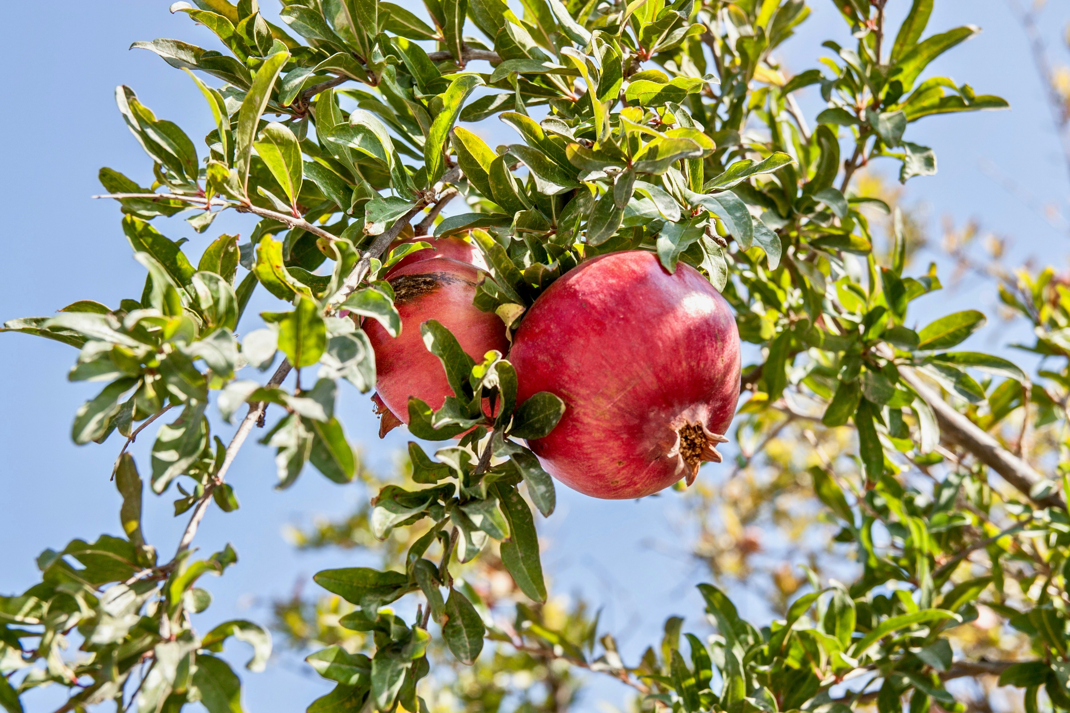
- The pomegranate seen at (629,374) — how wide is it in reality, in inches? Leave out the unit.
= 3.5
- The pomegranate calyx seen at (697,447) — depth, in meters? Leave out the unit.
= 0.396
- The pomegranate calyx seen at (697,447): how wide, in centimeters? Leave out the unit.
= 2.4
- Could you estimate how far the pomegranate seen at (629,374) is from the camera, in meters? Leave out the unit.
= 0.370
